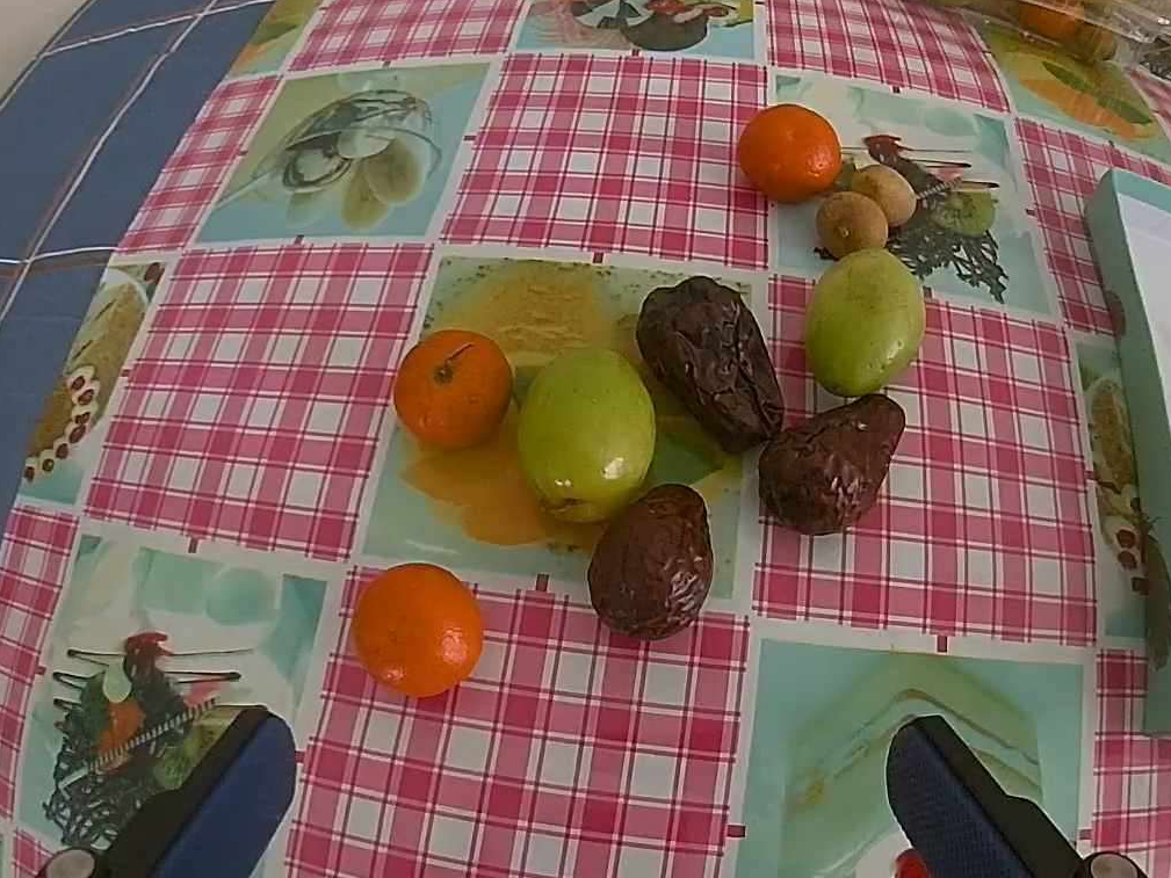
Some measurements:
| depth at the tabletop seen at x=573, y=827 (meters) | 0.18 |
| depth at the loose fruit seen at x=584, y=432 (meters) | 0.19 |
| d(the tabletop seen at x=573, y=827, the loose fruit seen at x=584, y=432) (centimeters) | 11 |
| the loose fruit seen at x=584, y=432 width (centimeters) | 4 |
